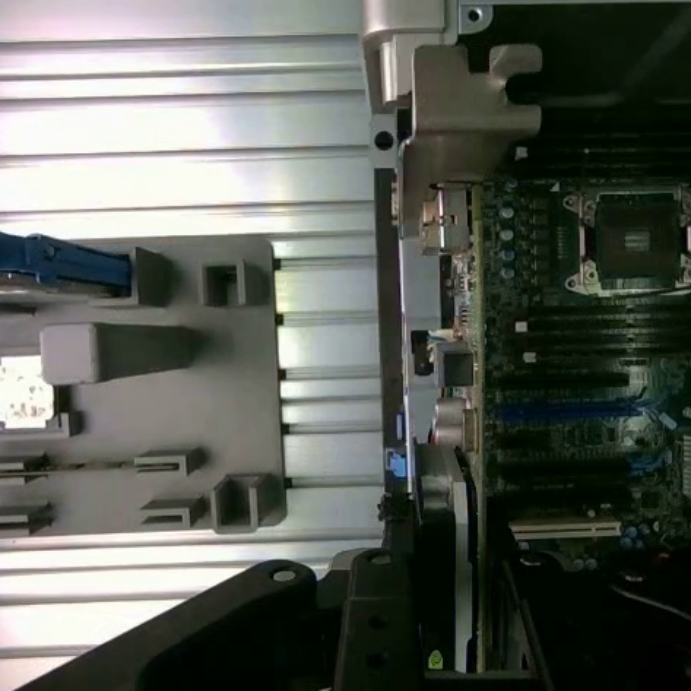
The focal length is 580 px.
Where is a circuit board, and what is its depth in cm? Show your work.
Position in the image: (656, 387)
Edges: (652, 187), (652, 544)
Apparent size = 544 - 187 = 357 px
True size ~ 25.1 cm
Distance from the camera = focal length * true size / apparent size = 580 * 25.1 / 357 = 40.8 cm
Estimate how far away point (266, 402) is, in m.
0.413
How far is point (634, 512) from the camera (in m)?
0.406
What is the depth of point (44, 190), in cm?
41.1
